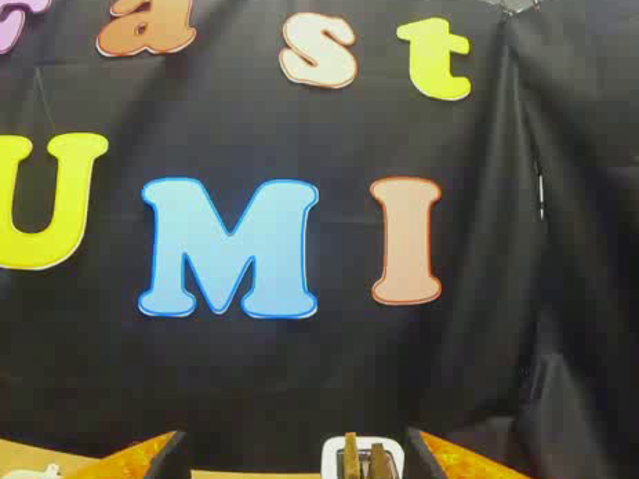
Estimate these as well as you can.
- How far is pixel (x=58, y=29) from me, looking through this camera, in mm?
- about 810 mm
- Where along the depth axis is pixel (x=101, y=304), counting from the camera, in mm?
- about 798 mm
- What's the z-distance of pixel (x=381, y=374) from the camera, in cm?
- about 92.0 cm
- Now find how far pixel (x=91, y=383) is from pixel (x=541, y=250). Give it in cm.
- about 109.7 cm
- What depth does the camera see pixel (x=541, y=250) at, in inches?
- about 40.2 in
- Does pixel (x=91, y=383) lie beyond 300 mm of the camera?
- yes
